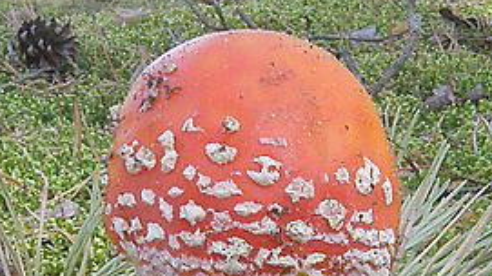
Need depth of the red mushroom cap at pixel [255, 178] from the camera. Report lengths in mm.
It's roughly 316 mm from the lens.
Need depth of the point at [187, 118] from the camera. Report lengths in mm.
It's roughly 318 mm from the lens.
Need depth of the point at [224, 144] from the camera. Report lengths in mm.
It's roughly 316 mm from the lens.
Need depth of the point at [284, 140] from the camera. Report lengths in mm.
It's roughly 318 mm from the lens.
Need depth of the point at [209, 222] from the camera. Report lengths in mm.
It's roughly 318 mm from the lens.
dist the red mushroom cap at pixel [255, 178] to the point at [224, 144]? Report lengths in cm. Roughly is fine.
Looks like 1 cm.
